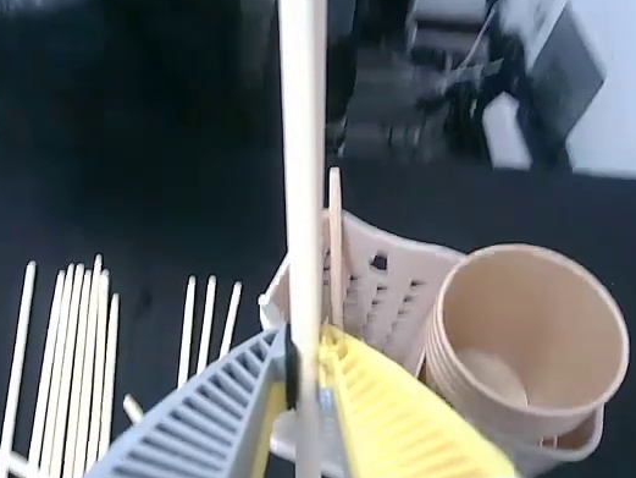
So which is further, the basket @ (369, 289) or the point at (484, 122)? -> point at (484, 122)
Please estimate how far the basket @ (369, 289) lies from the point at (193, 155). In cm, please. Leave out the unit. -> 24.7
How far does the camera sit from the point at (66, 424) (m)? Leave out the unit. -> 0.361
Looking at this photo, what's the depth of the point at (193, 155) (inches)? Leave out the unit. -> 19.4
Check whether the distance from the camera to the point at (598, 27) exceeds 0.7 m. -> yes
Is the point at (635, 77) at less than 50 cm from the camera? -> no
